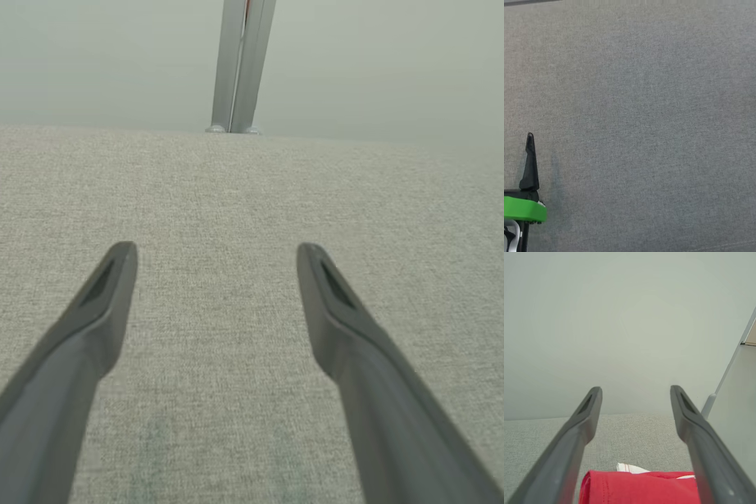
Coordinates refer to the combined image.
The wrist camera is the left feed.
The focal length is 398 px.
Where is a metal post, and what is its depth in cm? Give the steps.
Position in the image: (247, 44)
Edge pixels: (220, 39), (268, 44)
Apparent span = sqrt((268 - 220)^2 + (44 - 39)^2) = 48 px
True span: about 7.4 cm
Distance = focal length * true span / apparent span = 398 * 7.4 / 48 = 61.4 cm
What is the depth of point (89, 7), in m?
0.551
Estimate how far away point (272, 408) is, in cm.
16.1
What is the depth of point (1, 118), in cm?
63.7
